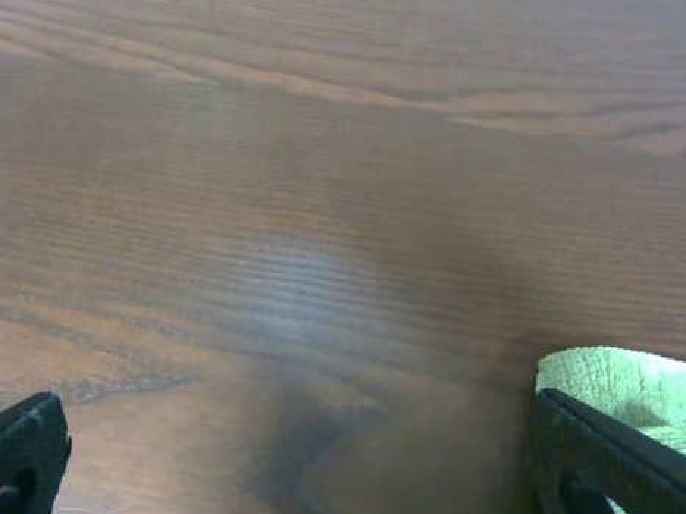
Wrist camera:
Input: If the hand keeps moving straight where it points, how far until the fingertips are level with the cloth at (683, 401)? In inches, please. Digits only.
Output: 2.8
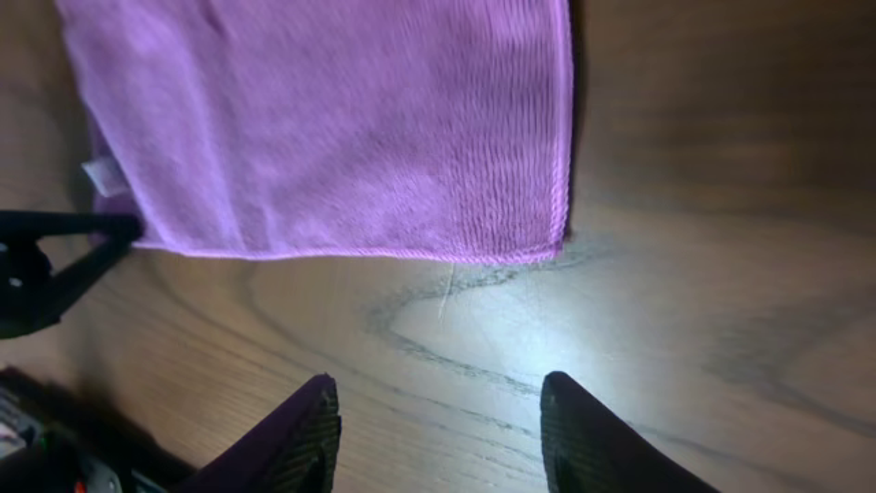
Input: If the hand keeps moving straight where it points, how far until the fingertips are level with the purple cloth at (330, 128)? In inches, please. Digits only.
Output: 4.8
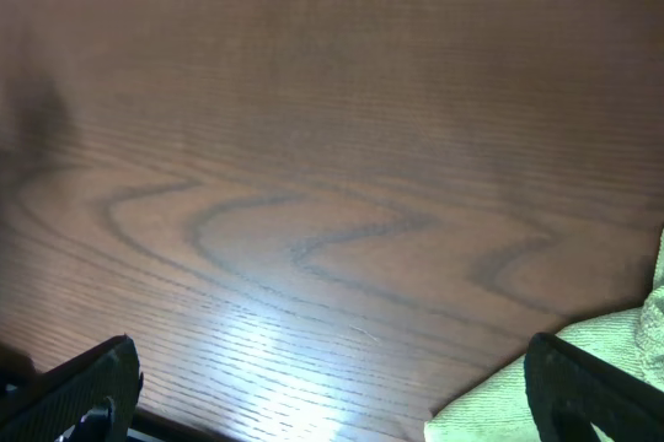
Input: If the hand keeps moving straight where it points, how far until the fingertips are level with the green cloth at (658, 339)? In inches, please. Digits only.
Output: 4.4
